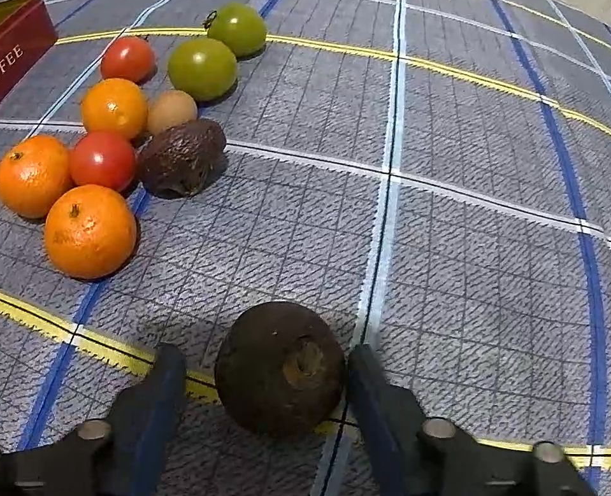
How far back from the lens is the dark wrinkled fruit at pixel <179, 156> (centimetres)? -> 14.2
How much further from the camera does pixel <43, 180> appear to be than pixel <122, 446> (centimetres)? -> 7.2
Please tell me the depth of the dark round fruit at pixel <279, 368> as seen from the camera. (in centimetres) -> 10.0
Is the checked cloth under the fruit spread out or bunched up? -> The checked cloth is spread out flat.
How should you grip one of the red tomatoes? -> Gently, to avoid squashing it.
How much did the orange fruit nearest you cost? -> I can't tell its price from a photo.
